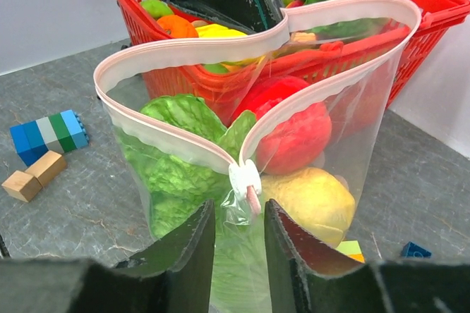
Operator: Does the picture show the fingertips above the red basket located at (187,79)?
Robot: no
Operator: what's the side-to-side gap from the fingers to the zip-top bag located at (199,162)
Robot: left 0.7 inches
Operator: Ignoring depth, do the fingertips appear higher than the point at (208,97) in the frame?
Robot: no
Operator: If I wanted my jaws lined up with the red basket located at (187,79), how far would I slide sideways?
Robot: left 2.0 inches
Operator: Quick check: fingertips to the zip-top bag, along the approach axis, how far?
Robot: around 0.4 inches
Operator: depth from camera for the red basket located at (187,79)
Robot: around 11.3 inches
